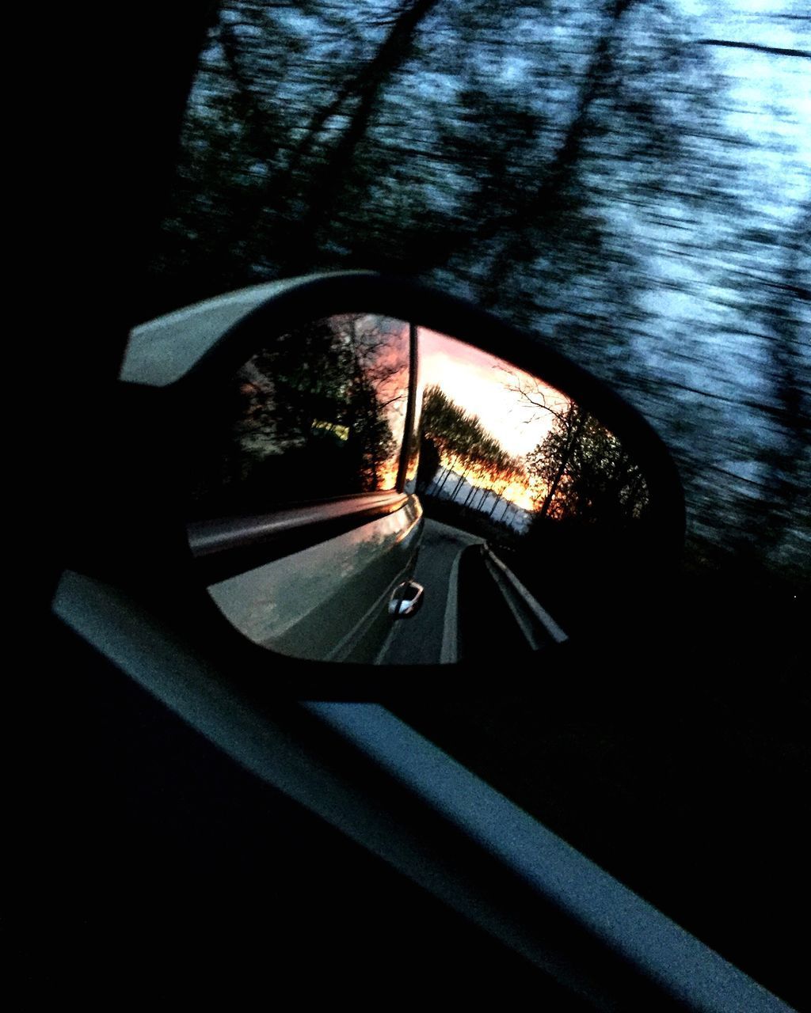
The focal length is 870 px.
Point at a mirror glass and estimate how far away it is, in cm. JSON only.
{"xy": [404, 500], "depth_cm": 38.5}
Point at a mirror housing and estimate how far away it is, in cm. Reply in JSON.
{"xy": [235, 336], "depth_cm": 30.5}
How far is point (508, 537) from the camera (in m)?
0.35
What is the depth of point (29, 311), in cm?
22.6
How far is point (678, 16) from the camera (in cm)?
49.7
